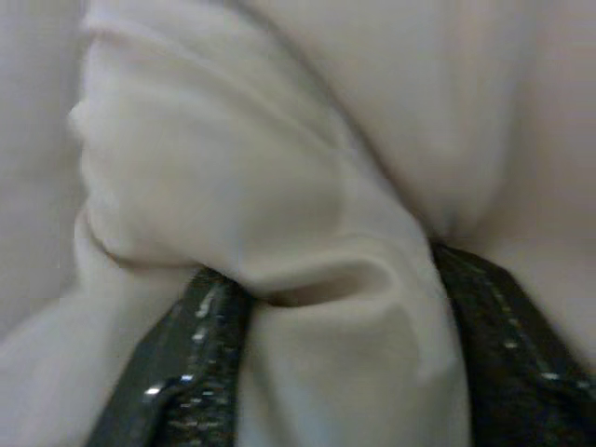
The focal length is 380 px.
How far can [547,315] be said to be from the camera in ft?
0.235

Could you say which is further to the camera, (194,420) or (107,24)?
(107,24)

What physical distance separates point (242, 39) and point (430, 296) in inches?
2.66

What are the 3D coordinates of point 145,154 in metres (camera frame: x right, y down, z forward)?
(-0.034, -0.015, 0.083)

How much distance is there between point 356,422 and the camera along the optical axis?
67 mm

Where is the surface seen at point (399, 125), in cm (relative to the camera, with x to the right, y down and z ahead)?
(2.1, -2.1, 8.1)

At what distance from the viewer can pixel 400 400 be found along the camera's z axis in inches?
2.66

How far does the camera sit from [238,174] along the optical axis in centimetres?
7.8

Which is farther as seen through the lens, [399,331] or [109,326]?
[109,326]

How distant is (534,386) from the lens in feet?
0.200

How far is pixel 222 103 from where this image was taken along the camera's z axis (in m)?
0.080

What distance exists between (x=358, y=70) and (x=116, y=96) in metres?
0.055

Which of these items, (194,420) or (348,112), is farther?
(348,112)

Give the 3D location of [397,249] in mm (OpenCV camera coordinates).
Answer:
(20, 5, 78)

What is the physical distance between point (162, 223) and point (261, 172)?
0.025 m

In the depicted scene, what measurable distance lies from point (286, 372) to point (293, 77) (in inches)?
2.40

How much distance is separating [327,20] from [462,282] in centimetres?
6.1

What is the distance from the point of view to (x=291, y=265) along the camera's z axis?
0.079 meters

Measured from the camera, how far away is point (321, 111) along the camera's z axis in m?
0.082

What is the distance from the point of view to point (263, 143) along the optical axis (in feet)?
0.258
